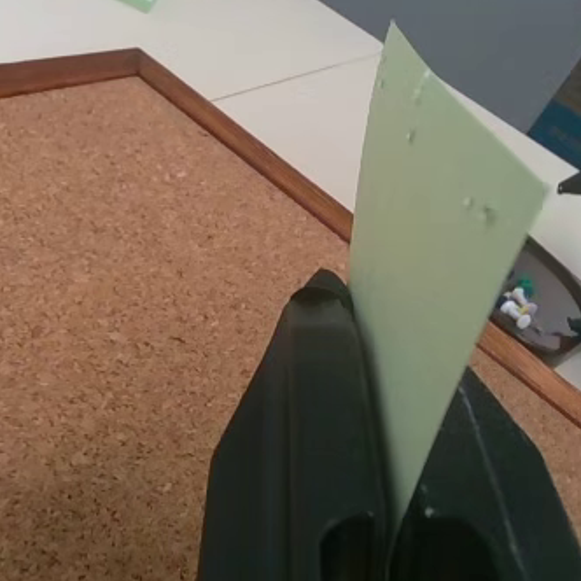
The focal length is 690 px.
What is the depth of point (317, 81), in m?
0.439
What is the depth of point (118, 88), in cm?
29.8
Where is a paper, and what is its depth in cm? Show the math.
Pixel: (448, 202)
Opposite edges: (396, 518), (465, 107)
Size in the image = √((465 - 396)² + (518 - 107)²) = 417 px
True size ≈ 3.9 cm
Depth = focal length × true size / size in the image = 690 × 3.9 / 417 = 6.5 cm
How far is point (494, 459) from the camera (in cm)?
6.5
